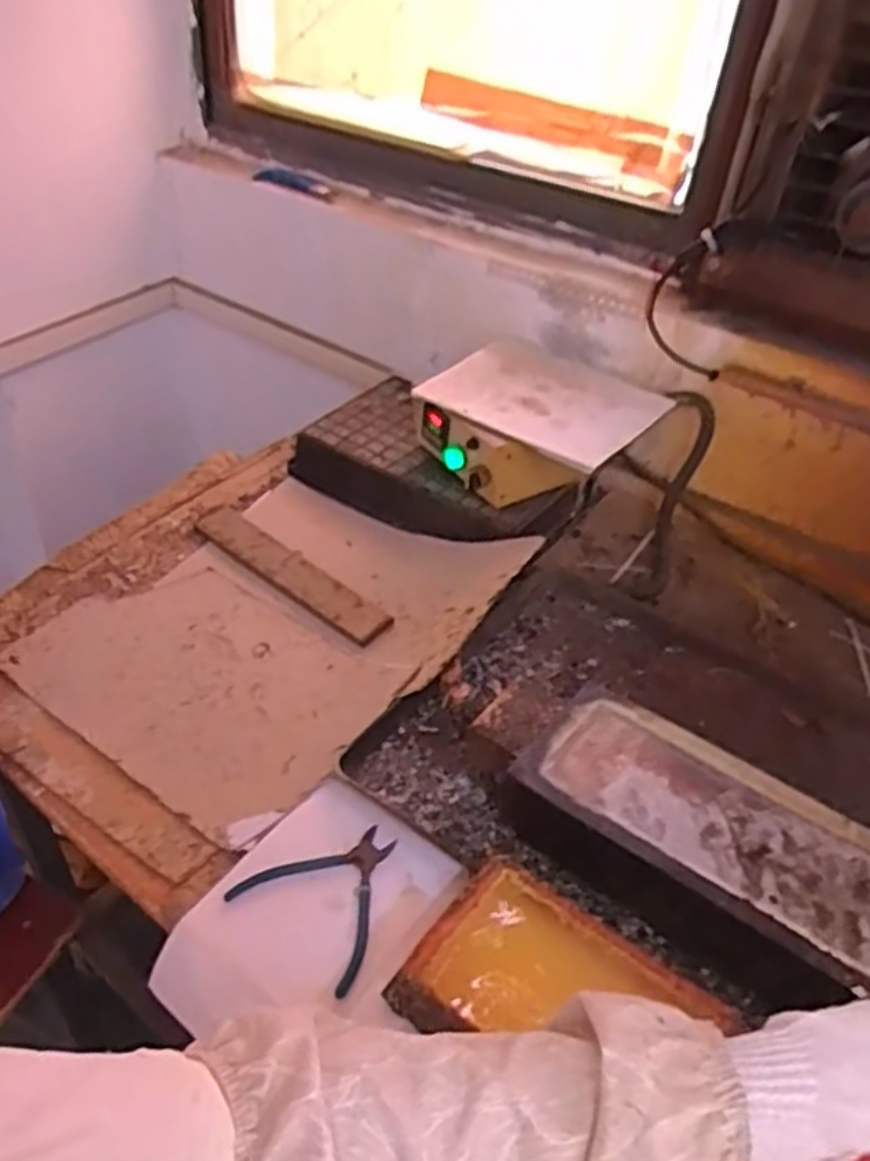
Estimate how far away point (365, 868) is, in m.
0.726
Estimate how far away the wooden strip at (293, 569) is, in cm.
103.5
